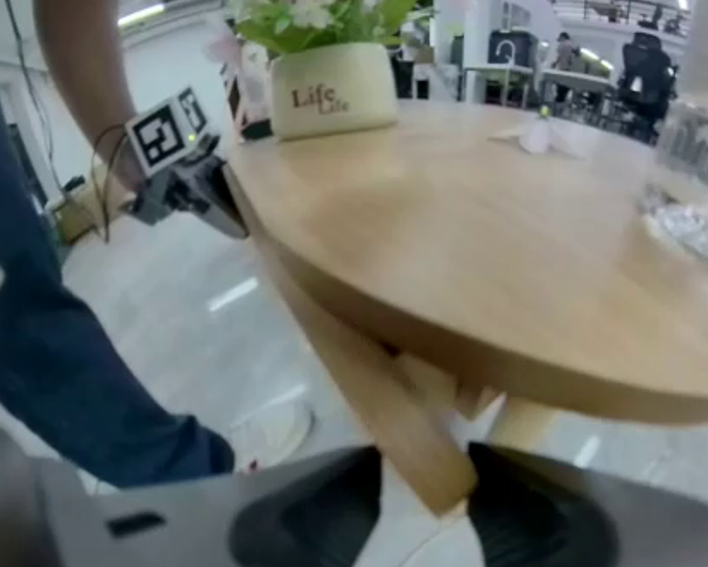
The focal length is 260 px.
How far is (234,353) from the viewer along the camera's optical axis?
70.8 centimetres

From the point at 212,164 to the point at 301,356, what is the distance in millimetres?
464

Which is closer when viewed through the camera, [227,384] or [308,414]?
[308,414]

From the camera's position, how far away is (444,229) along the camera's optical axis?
84mm

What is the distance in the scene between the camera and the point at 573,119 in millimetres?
1930

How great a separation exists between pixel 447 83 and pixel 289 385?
162.10 inches

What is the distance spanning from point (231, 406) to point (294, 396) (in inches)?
6.64

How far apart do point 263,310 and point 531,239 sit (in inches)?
32.66

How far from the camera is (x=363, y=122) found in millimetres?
231

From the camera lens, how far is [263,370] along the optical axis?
63.9 cm

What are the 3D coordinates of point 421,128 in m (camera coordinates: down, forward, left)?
(-0.148, 0.223, -0.056)

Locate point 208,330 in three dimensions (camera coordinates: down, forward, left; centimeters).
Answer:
(13.8, 80.7, 46.9)

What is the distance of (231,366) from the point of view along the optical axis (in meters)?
0.672

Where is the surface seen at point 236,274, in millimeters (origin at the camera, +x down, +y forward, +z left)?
(-43, 1035, 467)

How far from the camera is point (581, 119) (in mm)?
1838

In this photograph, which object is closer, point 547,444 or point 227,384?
point 547,444

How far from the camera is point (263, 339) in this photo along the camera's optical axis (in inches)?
28.41

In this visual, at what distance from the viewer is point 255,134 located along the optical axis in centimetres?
32.9

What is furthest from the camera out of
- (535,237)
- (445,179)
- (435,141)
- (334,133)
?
(334,133)

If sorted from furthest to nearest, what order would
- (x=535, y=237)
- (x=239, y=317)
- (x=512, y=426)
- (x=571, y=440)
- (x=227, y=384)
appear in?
(x=239, y=317)
(x=227, y=384)
(x=571, y=440)
(x=512, y=426)
(x=535, y=237)

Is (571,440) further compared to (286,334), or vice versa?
(286,334)

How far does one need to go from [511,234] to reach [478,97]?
4129 millimetres

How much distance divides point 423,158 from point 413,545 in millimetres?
510
